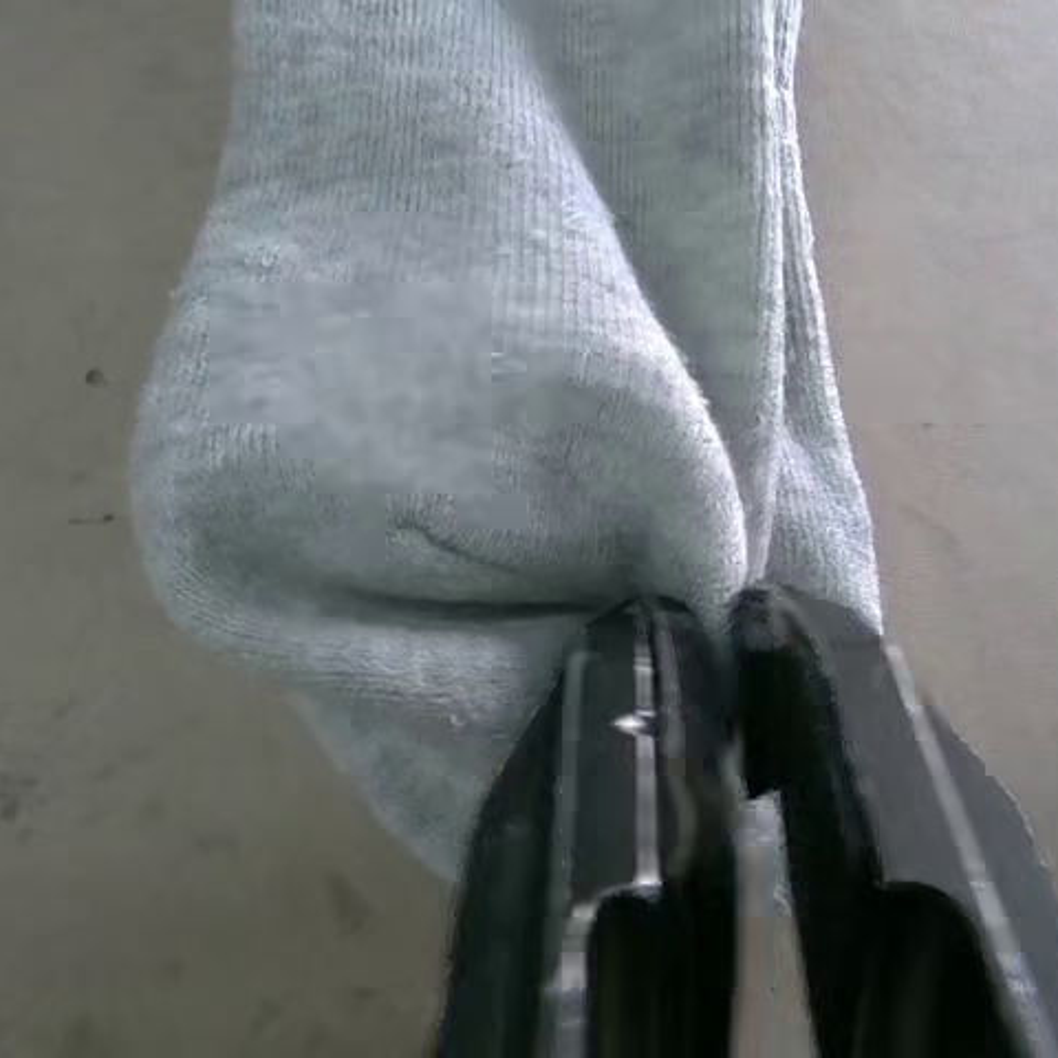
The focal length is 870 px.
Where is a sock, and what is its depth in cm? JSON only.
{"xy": [492, 375], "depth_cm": 9.0}
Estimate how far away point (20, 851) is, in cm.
9.0
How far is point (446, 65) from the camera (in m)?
0.099
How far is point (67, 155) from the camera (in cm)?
11.0
